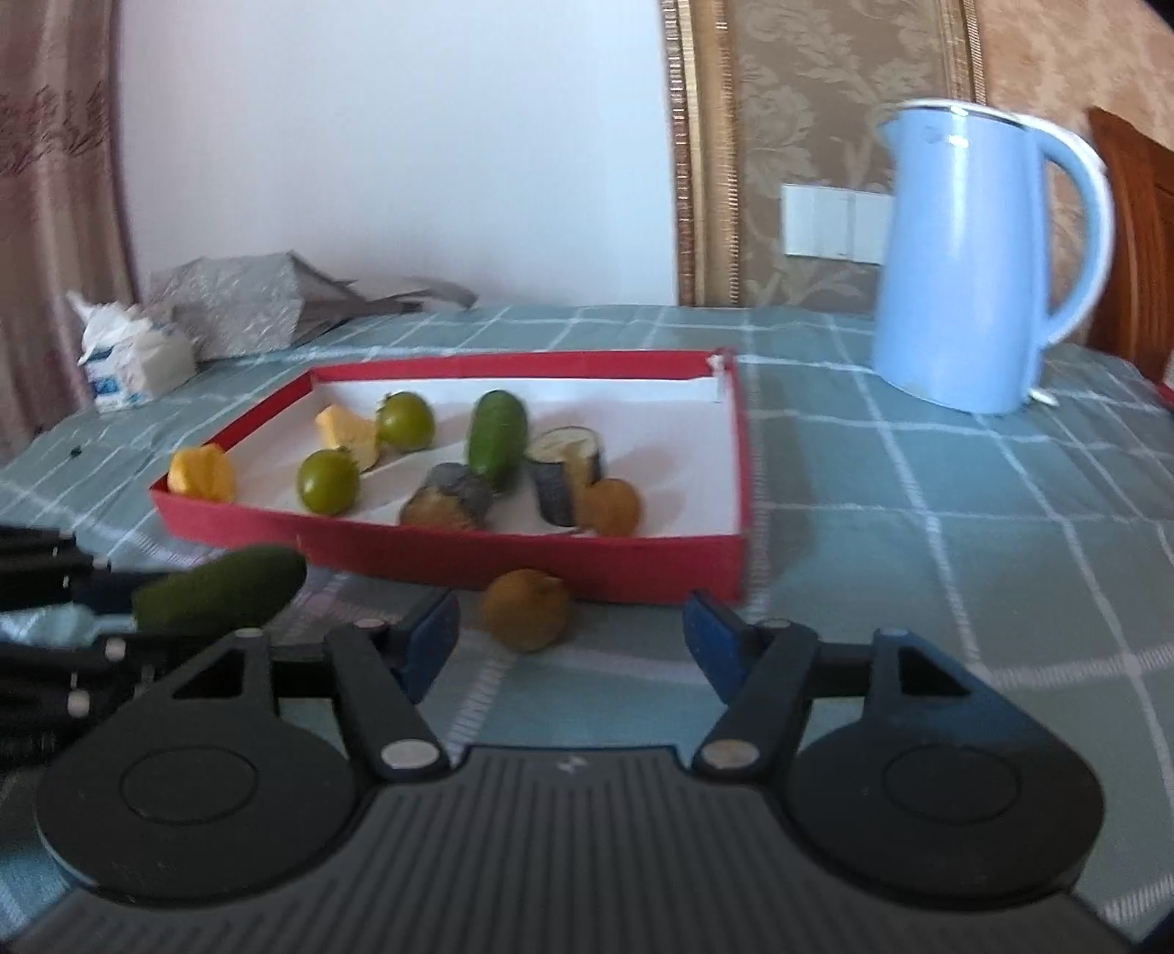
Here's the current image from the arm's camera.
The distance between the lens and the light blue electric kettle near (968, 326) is 12.2 inches.
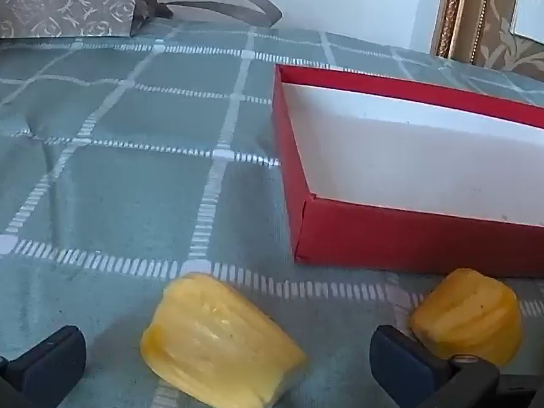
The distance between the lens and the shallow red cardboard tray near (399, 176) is 10.9 inches.
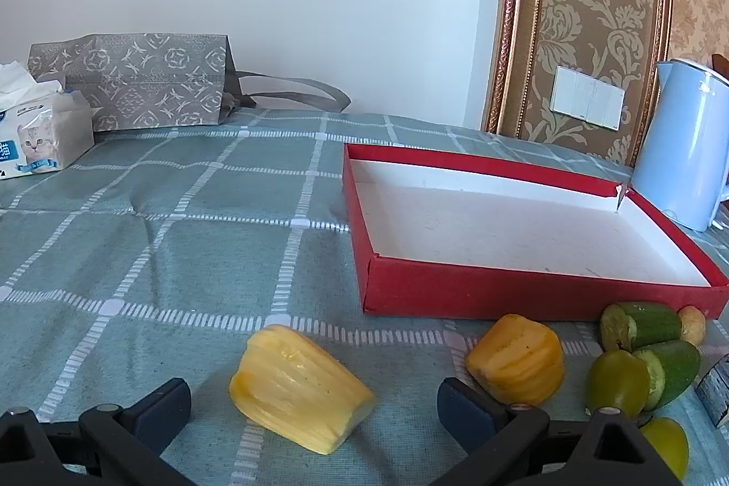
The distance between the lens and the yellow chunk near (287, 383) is 5.4 inches.
